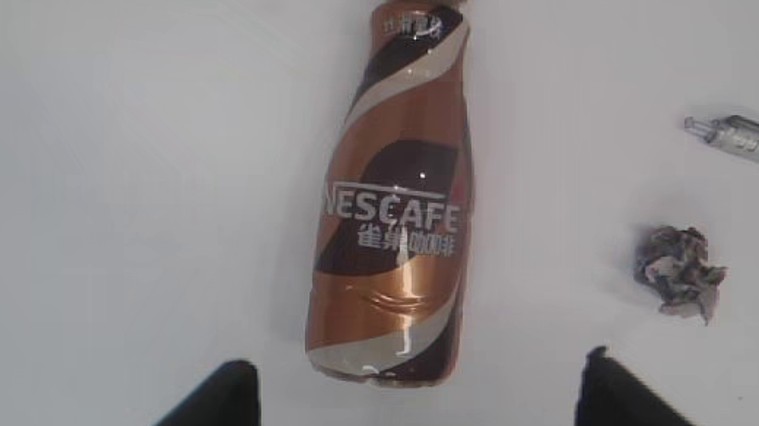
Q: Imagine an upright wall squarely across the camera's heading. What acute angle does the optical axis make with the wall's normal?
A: 86 deg
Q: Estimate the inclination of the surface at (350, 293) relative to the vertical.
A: 59 deg
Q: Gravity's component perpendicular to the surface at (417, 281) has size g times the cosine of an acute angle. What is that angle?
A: 9 deg
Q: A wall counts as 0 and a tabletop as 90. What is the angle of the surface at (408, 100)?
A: 71 deg
